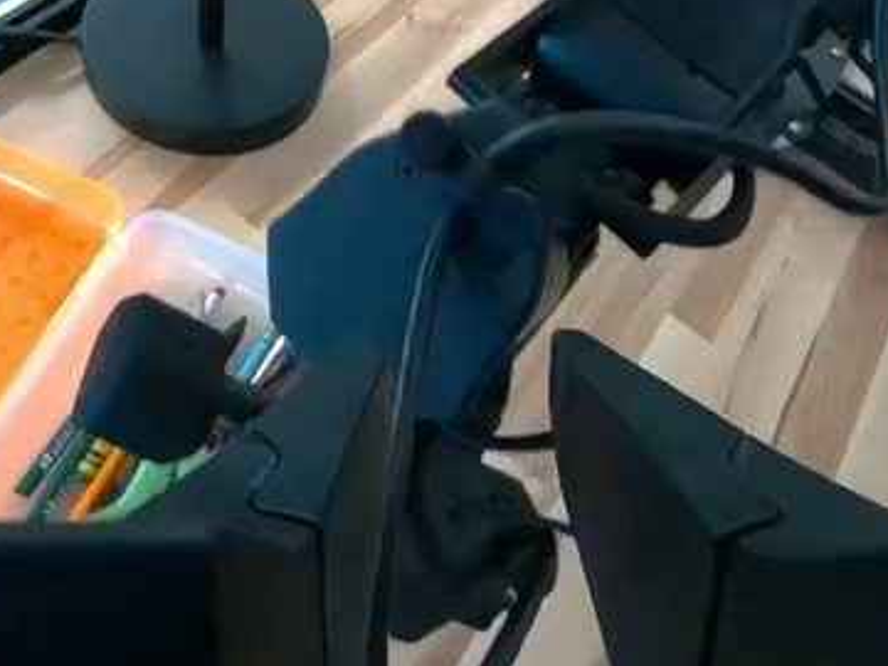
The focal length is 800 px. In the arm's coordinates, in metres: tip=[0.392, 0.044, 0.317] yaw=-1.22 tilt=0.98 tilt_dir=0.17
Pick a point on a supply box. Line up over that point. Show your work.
Supply box: at (186, 252)
Going straight down, the gripper lands at: (261, 663)
Error right in the picture ≈ -0.065 m
Error up in the picture ≈ 0.205 m
Picture right, in the arm's axes = (cos(yaw), sin(yaw)) = (cos(-1.22), sin(-1.22)) = (0.344, -0.939)
Picture up, in the arm's axes = (-sin(yaw), cos(yaw)) = (0.939, 0.344)
Move = error right × picture right + error up × picture up = -0.065 × (0.344, -0.939) + 0.205 × (0.939, 0.344) = (0.170, 0.132) m
New position = tip + move = (0.392, 0.044) + (0.170, 0.132) = (0.562, 0.176) m
Distance to move = √(0.170² + 0.132²) = 0.215 m
Lined up before moving (within 0.02 m)? 0.215 ≥ 0.02, so no
